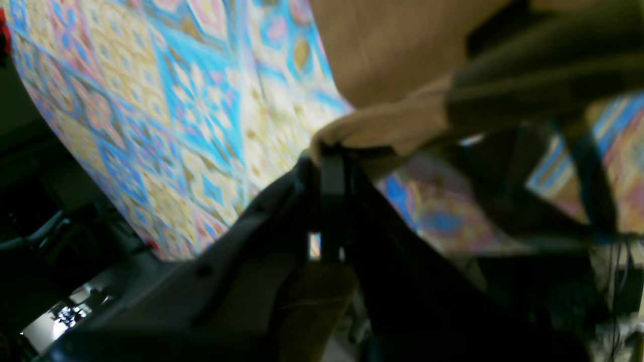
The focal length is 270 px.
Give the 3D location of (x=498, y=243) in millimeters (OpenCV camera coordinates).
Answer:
(92, 32, 147)

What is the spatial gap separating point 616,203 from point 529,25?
82 millimetres

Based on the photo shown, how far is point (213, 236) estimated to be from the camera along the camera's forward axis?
331 millimetres

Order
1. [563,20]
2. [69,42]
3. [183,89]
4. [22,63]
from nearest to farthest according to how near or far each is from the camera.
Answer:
[563,20] < [183,89] < [69,42] < [22,63]

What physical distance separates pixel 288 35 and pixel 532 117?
121 mm

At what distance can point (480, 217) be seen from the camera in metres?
0.14

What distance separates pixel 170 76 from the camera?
21.8 centimetres

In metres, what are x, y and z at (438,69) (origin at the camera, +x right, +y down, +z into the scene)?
(0.046, -0.047, 0.112)

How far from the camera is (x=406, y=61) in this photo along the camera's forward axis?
116 millimetres

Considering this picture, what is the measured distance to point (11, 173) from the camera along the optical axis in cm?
183.2

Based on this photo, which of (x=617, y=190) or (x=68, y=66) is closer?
(x=617, y=190)

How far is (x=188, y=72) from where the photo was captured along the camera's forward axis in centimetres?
20.3

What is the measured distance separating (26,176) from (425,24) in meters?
2.85

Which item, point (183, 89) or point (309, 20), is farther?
point (183, 89)

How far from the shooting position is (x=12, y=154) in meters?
1.71

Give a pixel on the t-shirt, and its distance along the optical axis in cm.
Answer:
(393, 50), 11.6 cm

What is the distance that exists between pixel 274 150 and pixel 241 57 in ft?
0.21

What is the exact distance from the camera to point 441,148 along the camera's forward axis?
0.14 m
